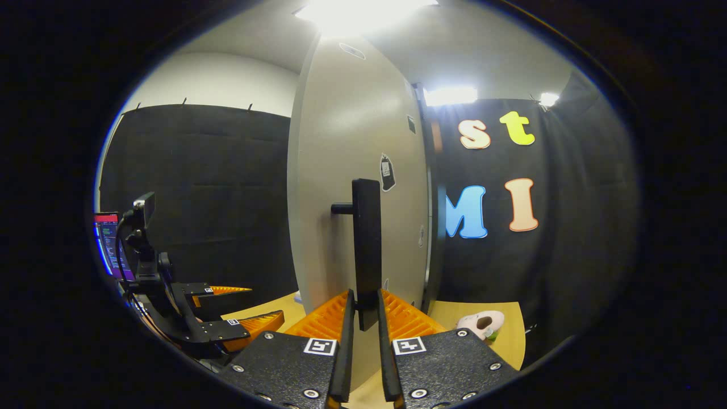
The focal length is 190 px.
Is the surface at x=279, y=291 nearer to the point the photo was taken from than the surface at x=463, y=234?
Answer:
Yes
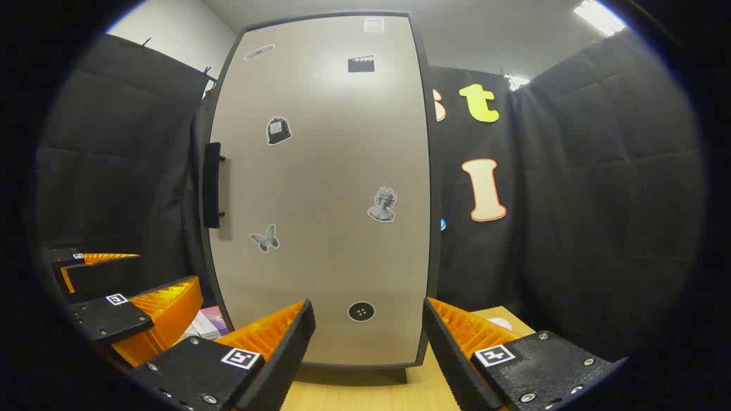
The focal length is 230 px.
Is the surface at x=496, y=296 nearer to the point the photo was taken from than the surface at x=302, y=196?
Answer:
No
